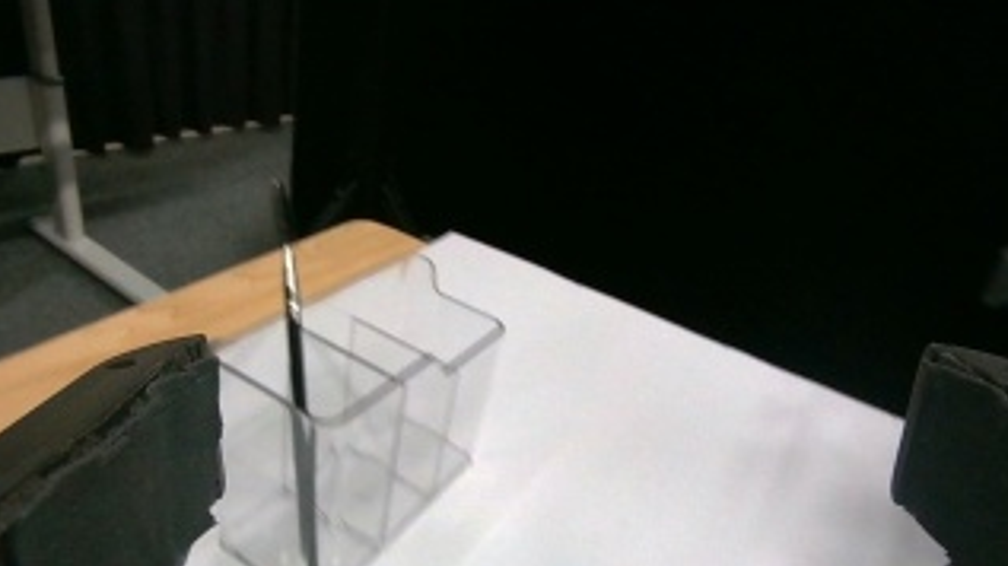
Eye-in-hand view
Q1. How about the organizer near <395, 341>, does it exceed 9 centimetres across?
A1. Yes.

